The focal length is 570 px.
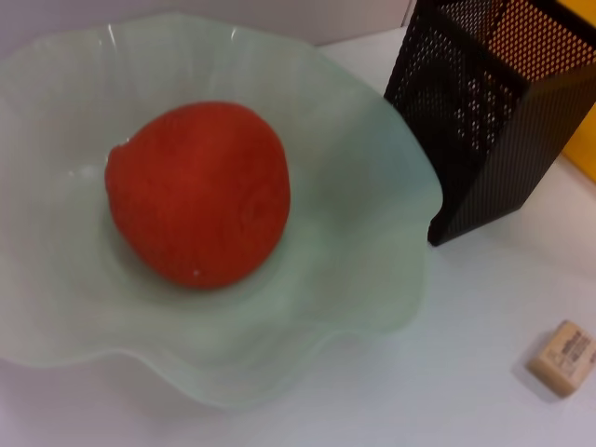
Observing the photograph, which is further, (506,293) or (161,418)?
(506,293)

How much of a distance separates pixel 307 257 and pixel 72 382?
0.129 m

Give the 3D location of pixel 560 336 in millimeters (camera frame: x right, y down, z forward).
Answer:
(135, 56, 289)

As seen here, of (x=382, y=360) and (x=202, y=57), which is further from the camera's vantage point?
(x=202, y=57)

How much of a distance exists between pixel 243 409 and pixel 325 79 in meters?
0.177

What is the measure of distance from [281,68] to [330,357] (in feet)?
0.523

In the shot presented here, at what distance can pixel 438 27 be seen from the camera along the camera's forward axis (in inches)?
10.64

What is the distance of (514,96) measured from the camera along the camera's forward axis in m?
0.246

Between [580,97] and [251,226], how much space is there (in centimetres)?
16.6

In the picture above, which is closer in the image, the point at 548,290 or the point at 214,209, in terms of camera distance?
the point at 214,209

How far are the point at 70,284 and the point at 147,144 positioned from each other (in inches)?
3.04

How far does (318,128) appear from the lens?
0.318 m

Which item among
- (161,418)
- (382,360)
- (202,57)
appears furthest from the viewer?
(202,57)

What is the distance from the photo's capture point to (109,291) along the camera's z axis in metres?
0.275

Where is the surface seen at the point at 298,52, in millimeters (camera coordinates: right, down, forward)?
(4, -95, 313)

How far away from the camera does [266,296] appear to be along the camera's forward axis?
28.6 cm

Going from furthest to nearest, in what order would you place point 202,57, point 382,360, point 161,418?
point 202,57 > point 382,360 > point 161,418

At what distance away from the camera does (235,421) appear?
0.247 m

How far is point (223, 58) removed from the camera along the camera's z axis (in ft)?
1.044

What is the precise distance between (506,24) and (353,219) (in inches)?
5.29

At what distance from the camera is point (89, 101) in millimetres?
301

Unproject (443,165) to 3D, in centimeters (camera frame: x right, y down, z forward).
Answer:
(7.9, -3.2, 29.7)

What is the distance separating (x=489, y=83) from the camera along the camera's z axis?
0.839 ft
